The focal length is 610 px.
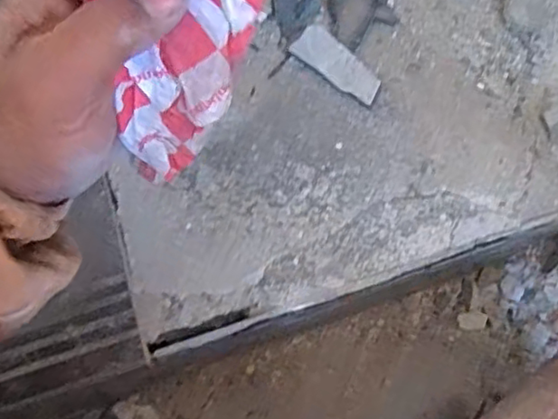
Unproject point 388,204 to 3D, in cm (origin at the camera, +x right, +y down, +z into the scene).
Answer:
(7.6, -0.4, 41.5)

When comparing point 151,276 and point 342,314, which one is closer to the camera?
point 151,276

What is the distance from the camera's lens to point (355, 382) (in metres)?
0.538

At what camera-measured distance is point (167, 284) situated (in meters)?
0.408

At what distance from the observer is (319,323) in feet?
1.821

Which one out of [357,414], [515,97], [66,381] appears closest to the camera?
[66,381]

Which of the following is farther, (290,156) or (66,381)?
(290,156)

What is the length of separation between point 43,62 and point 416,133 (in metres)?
0.287

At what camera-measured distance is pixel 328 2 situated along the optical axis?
0.464 meters

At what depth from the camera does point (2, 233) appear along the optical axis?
0.772 feet

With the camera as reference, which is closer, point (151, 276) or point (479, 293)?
point (151, 276)

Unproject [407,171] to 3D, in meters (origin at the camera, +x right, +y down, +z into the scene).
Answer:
(0.091, -0.027, 0.422)

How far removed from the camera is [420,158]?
1.387 ft

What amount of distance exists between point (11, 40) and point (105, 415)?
0.411 meters

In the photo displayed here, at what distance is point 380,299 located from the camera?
554mm

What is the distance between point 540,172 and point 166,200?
26.2cm

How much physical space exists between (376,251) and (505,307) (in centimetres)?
20.6

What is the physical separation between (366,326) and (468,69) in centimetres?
24.5

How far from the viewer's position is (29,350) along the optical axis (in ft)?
1.296

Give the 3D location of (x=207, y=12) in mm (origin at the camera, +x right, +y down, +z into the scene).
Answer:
(-26, -72, 222)

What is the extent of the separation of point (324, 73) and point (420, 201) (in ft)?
0.396

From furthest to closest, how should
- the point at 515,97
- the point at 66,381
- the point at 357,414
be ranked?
the point at 357,414
the point at 515,97
the point at 66,381

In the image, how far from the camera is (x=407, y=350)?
0.540 m
